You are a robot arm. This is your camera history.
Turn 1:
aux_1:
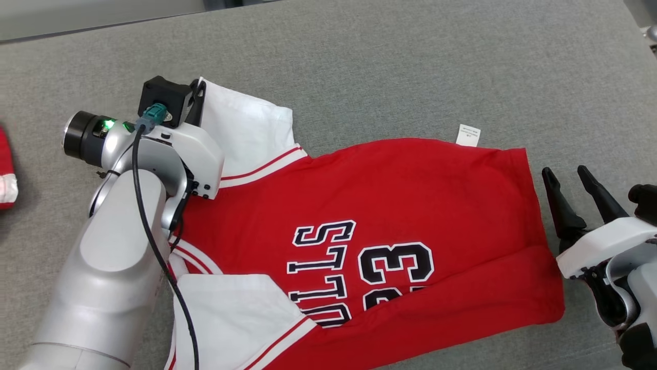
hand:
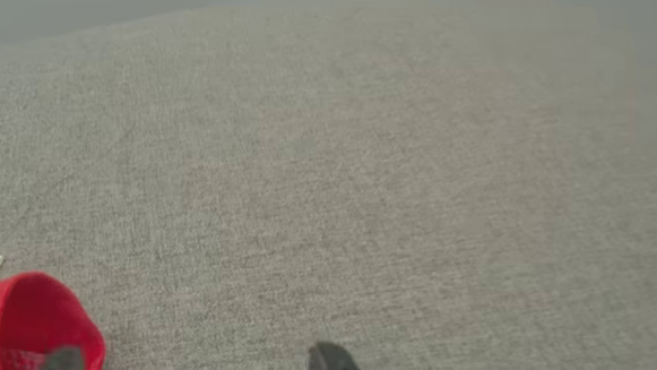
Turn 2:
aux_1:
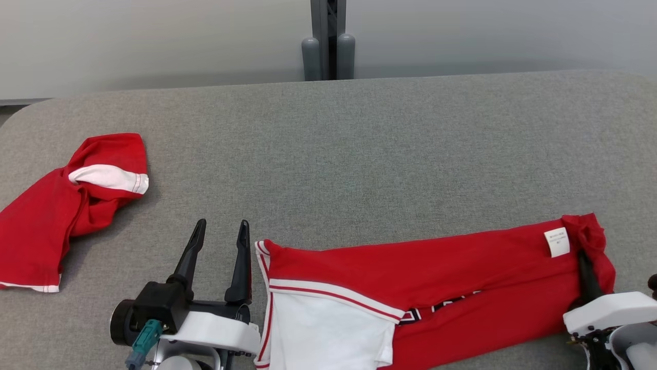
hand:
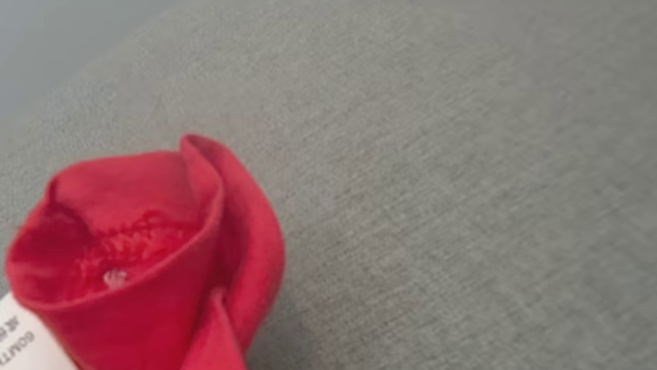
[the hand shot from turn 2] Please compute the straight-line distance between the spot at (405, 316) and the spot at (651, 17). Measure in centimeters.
10.9
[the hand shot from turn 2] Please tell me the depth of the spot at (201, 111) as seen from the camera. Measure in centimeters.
21.0
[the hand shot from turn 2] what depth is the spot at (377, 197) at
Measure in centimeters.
15.4
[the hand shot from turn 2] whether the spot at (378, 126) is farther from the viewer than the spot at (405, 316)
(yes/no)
yes
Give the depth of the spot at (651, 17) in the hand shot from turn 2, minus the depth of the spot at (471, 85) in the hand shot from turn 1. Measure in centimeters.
-6.6
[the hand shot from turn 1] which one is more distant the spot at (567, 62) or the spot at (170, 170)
spot at (567, 62)
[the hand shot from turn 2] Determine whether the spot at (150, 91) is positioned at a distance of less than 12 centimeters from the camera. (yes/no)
no
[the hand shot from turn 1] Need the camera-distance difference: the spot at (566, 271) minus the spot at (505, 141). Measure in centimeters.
-4.5
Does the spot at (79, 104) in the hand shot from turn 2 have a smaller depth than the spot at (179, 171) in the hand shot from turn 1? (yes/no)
no
